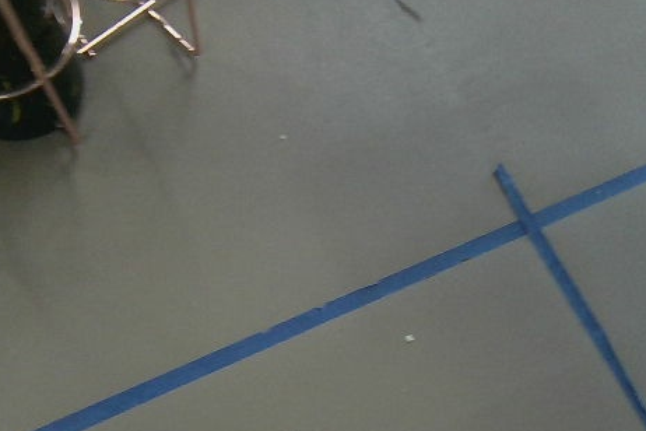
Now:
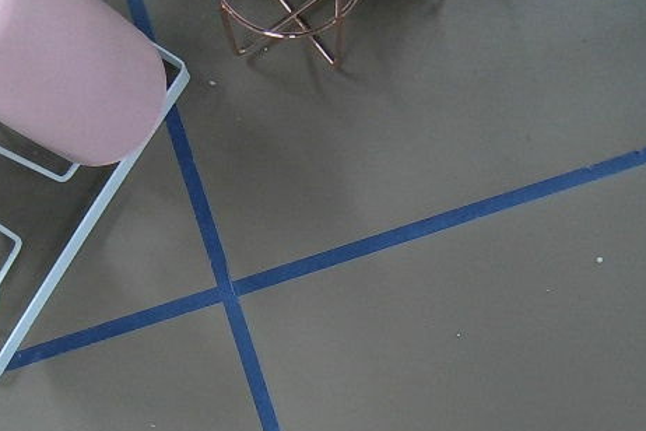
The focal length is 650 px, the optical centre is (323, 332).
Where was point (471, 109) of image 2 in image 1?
[120, 279]
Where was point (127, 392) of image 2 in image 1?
out of view
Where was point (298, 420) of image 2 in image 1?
out of view
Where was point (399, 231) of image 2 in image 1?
out of view
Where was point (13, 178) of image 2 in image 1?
out of view
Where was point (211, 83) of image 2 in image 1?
out of view
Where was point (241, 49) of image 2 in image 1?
out of view
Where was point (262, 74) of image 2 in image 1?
out of view
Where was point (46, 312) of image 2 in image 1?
out of view
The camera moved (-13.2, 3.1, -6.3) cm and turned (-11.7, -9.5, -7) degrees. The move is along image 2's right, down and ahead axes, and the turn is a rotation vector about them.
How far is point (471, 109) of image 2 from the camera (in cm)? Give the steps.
Match in image 1: (120, 279)
Lens distortion: small
Corrected for the turn = (120, 279) rotated by (11.7, 9.5, 7) degrees = (244, 127)
Parallax in x = 244 - 471 = -227 px
Pixels from centre = 244 - 323 = -79 px
Depth = (focal length * move right - pixels from centre * move ahead) / parallax = (650 * (-13.2) - (-79) * (-6.3)) / (-227) = (-8580 - 497.7) / (-227) = -9077.7 / (-227) = 40.0 cm
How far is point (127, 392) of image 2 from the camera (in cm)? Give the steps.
Match in image 1: out of view, so can't triangulate
Depth ~ 39.3 cm
